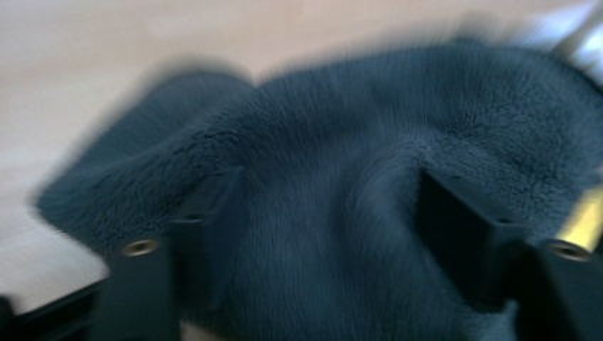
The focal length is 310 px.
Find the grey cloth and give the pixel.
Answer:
(370, 142)

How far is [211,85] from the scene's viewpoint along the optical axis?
6.73 inches

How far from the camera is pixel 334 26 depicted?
0.21 meters

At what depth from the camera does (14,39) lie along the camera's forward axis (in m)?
0.16

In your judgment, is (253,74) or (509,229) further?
(253,74)

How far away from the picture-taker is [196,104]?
0.539 feet

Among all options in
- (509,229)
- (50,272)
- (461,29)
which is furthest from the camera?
(461,29)

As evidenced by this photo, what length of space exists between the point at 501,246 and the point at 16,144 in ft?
0.64

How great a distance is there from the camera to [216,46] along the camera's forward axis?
0.19 metres

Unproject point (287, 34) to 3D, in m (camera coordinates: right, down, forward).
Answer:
(-0.009, -0.088, 0.200)

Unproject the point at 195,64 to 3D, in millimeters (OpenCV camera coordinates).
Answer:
(-61, -62, 178)

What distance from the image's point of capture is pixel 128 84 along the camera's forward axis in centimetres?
16.5

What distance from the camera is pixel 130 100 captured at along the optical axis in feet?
0.53

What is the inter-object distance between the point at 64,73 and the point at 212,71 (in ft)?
0.25

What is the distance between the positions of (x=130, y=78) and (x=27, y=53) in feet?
0.17

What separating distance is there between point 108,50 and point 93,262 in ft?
0.38

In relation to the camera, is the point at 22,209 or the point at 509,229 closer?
the point at 509,229

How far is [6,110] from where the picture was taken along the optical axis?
0.486 feet
